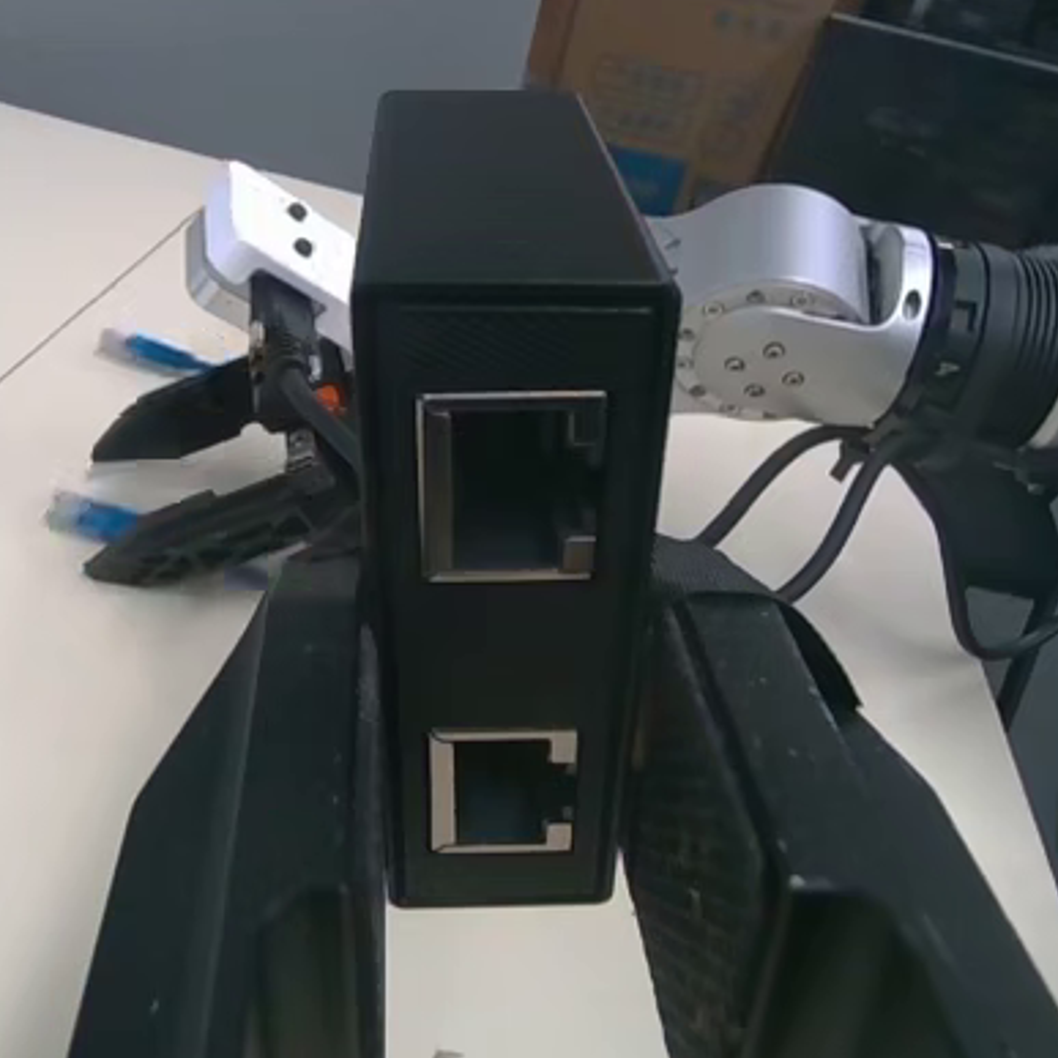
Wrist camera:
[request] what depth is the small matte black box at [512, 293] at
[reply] approximately 6.9cm
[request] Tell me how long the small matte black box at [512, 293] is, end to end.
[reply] approximately 7.5cm
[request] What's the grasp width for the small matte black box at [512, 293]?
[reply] approximately 2.0cm
